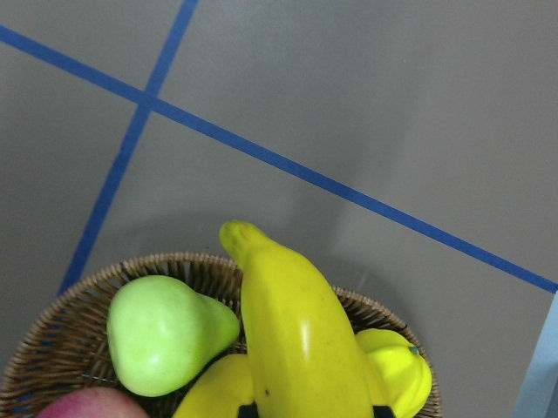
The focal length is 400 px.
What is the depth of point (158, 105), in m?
0.301
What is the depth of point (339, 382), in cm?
12.7
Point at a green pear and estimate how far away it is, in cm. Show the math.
Pixel: (166, 335)
Edges: (124, 286), (199, 372)
Apparent size = √((199 − 124)² + (372 − 286)²) = 114 px
True size ≈ 7.0 cm
Distance from the camera = focal length × true size / apparent size = 400 × 7.0 / 114 = 24.6 cm
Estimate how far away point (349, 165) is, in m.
0.336
